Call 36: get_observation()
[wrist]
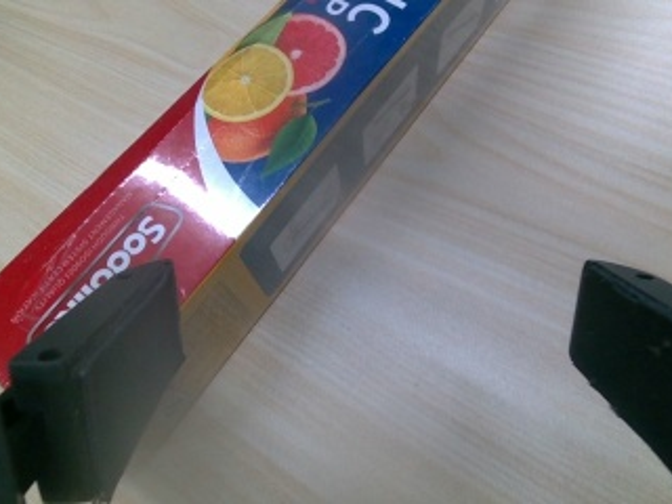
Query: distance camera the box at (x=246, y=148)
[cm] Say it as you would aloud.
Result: Thirteen centimetres.
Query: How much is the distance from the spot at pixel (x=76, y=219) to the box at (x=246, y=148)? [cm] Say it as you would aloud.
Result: Five centimetres.
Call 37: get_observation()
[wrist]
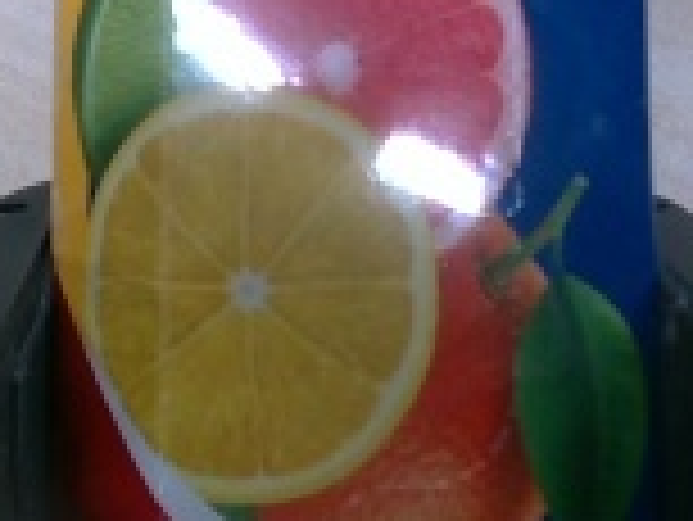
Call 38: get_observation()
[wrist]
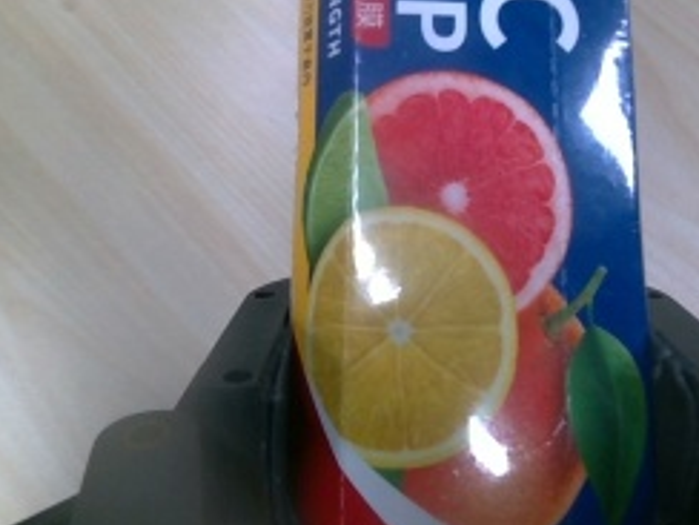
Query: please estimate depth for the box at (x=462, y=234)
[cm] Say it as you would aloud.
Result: Seven centimetres.
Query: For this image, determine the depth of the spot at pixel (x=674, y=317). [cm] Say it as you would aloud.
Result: Eight centimetres.
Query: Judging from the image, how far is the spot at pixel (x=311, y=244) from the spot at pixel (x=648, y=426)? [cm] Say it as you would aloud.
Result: Five centimetres.
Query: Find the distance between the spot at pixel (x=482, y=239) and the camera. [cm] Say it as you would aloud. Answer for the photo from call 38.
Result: Seven centimetres.
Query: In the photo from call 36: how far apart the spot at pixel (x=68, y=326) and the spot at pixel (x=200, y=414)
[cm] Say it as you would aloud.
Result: Ten centimetres.
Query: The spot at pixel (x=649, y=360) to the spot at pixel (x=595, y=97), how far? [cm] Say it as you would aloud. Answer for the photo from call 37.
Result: Two centimetres.
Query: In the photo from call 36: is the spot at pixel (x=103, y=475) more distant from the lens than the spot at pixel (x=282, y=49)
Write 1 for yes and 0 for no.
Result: 0
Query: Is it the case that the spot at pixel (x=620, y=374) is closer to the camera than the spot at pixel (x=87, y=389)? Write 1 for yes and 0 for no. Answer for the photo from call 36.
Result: 0
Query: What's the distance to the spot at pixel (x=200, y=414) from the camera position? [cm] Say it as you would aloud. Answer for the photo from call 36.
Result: Fifteen centimetres.
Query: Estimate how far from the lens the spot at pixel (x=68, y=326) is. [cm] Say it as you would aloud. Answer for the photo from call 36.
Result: Seven centimetres.
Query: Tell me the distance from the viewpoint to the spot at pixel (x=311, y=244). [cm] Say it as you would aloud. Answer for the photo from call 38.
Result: Seven centimetres.
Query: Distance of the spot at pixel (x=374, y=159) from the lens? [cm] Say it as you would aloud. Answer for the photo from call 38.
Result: Seven centimetres.
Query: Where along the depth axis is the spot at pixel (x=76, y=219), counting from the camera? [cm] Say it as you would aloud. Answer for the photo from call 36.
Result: Thirteen centimetres.
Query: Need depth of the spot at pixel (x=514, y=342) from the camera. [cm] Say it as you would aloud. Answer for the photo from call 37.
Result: Seven centimetres.
